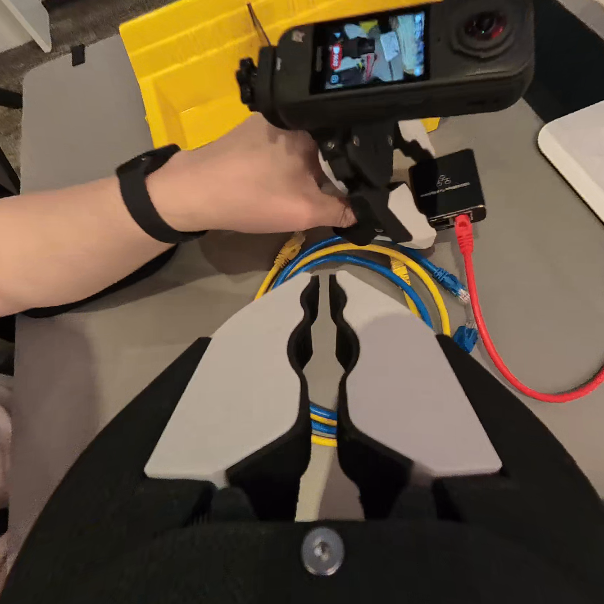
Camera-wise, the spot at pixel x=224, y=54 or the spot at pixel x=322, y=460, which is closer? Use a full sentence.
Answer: In this photo, of the spot at pixel x=224, y=54 and the spot at pixel x=322, y=460, the one closer to the camera is the spot at pixel x=322, y=460.
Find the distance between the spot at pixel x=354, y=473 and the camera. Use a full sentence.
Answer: The camera is separated from the spot at pixel x=354, y=473 by 74mm.
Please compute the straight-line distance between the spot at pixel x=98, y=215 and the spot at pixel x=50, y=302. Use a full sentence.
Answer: The spot at pixel x=98, y=215 and the spot at pixel x=50, y=302 are 124mm apart.
